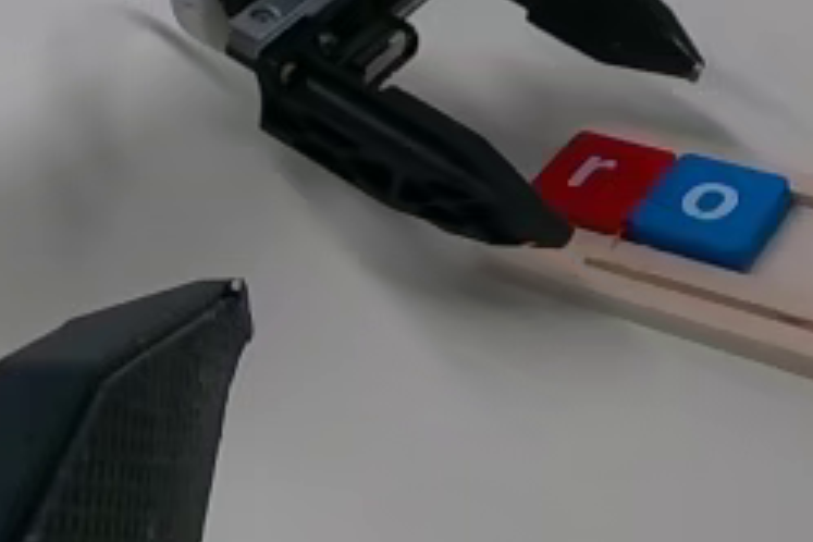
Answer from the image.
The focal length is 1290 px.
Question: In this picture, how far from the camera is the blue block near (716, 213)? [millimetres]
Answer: 316 millimetres.

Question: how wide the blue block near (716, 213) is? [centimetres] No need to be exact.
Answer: 3 centimetres.

